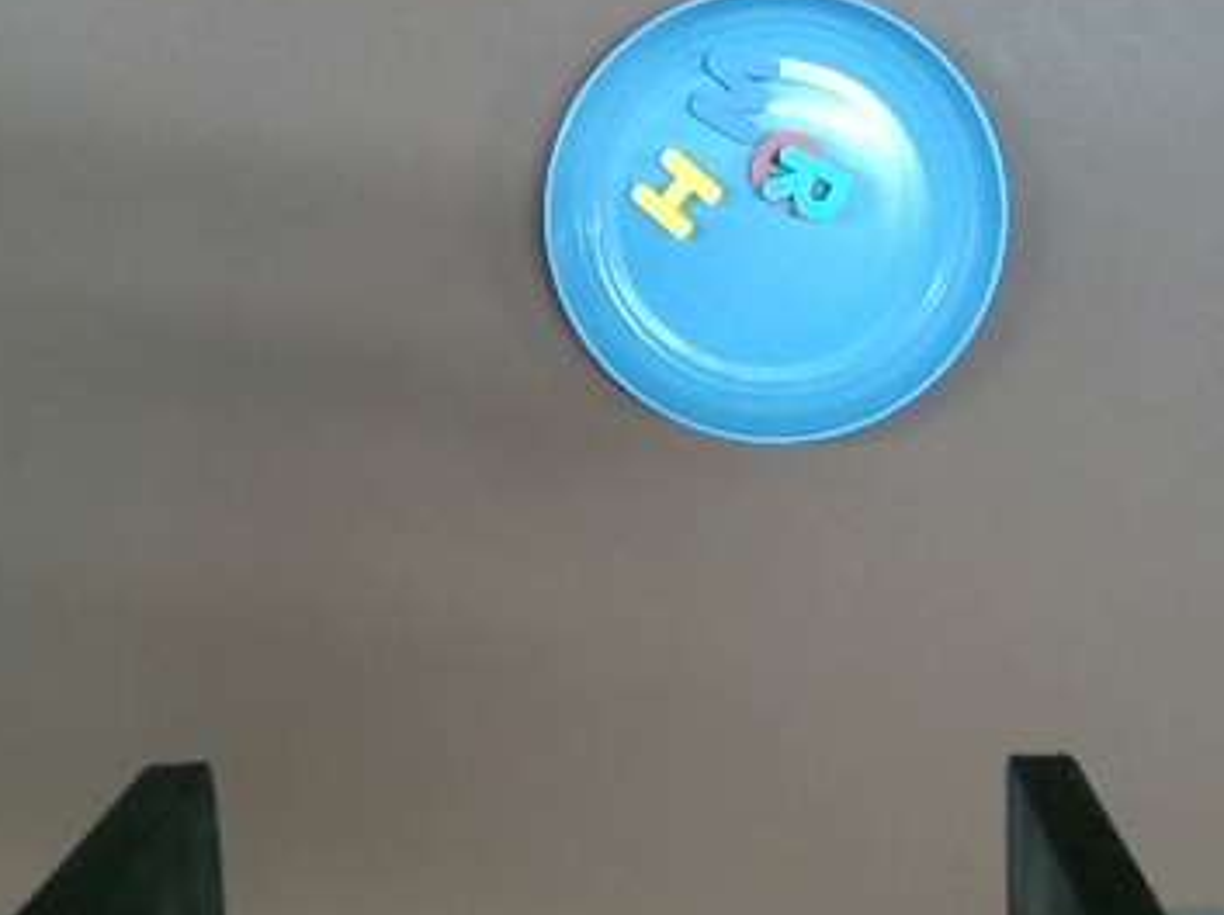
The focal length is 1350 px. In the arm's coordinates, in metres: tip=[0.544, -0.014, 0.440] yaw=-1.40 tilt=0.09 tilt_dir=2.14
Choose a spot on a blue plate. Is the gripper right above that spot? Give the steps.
Blue plate: at (778, 223)
Where the gripper would land: (755, 275)
Error right in the image ≈ 0.011 m
Error up in the image ≈ 0.022 m
Image right, in the arm's axes = (cos(yaw), sin(yaw)) = (cos(-1.40), sin(-1.40)) = (0.170, -0.985)
Image up, in the arm's axes = (-sin(yaw), cos(yaw)) = (0.985, 0.170)
Move = error right × image right + error up × image up = 0.011 × (0.170, -0.985) + 0.022 × (0.985, 0.170) = (0.024, -0.007) m
Target = tip + move = (0.544, -0.014) + (0.024, -0.007) = (0.568, -0.021) m
Length of the move = √(0.024² + (-0.007)²) = 0.025 m
Lined up (within 0.02 m)? 0.025 ≥ 0.02, so no
